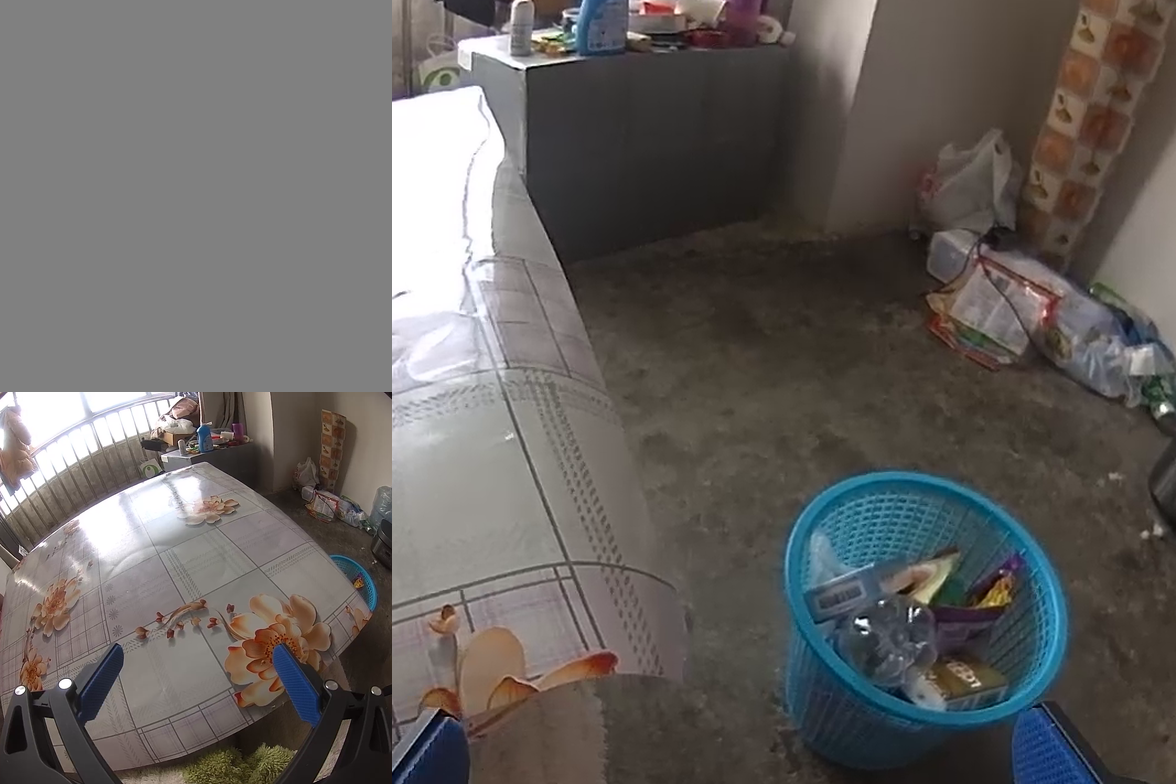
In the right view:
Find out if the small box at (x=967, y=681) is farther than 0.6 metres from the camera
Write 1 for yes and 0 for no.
0
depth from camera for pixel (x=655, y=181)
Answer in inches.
47.7
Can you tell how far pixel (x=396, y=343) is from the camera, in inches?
9.8
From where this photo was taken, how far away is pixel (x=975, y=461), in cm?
96.2
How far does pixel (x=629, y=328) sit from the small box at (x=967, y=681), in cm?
77.1
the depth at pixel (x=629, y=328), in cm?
106.1
